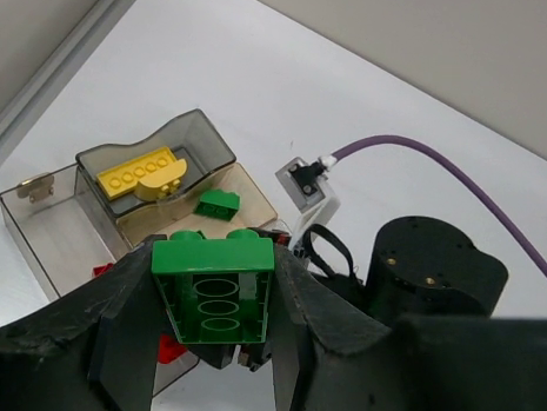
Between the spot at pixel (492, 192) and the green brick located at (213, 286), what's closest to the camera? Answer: the green brick located at (213, 286)
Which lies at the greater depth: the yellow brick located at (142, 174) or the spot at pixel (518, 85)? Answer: the spot at pixel (518, 85)
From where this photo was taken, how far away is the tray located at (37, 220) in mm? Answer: about 461 mm
